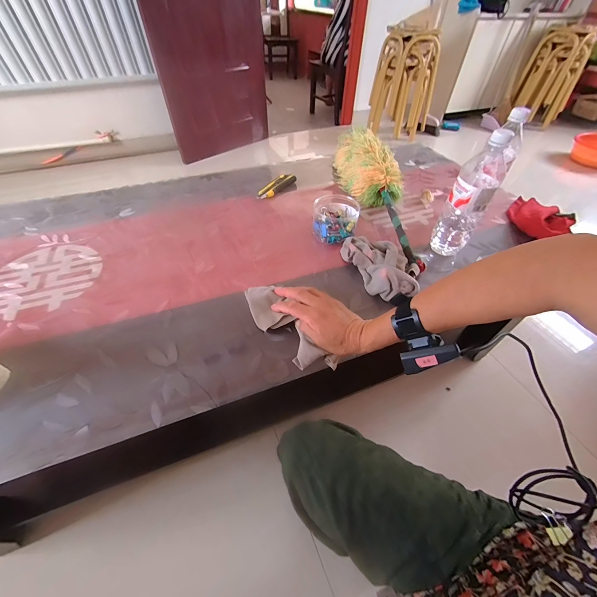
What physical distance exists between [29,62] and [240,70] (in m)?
1.283

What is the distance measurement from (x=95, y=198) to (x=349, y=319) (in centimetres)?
73.3

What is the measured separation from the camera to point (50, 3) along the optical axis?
1550 millimetres

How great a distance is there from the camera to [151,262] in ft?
1.826

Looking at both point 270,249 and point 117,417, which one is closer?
point 117,417

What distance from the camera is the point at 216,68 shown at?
6.396 ft

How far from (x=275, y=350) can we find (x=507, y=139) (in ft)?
1.610

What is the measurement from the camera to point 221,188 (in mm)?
782

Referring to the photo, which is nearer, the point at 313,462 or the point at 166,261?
the point at 313,462

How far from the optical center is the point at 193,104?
1.967 metres

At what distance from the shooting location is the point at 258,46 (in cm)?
202.7

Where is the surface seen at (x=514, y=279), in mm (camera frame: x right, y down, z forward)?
(209, -19, 268)

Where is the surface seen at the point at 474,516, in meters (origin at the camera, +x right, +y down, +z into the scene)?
(0.231, 0.287, 0.363)

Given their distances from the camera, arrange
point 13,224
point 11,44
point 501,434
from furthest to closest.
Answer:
point 11,44 → point 501,434 → point 13,224

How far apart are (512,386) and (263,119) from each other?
8.449 feet

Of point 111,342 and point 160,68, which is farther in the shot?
point 160,68

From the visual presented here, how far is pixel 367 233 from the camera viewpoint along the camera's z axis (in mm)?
664

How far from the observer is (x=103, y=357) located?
1.368ft

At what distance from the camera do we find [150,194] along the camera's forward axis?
765 millimetres

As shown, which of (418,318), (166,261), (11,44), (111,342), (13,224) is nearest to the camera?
(418,318)

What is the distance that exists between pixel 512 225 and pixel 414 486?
24.91 inches

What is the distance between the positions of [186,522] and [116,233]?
0.788m

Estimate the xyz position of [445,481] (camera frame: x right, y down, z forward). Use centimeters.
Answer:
(21.2, 26.5, 40.0)
